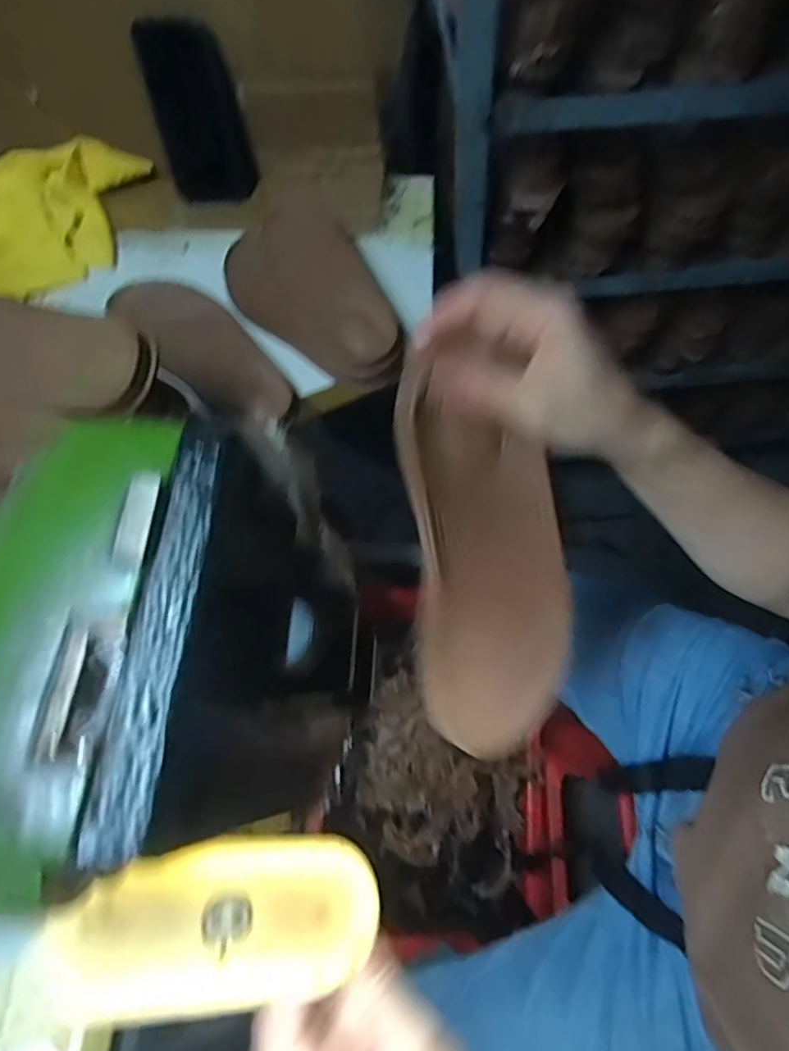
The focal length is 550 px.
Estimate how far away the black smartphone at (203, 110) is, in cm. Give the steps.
Opposite edges: (169, 17), (224, 203)
Real span across the line of sight ≈ 21.4 cm
Span in pixels = √((224 − 169)² + (203 − 17)²) = 194 px
Distance from the camera = focal length × real span ÷ span in pixels = 550 × 21.4 ÷ 194 = 60.7 cm
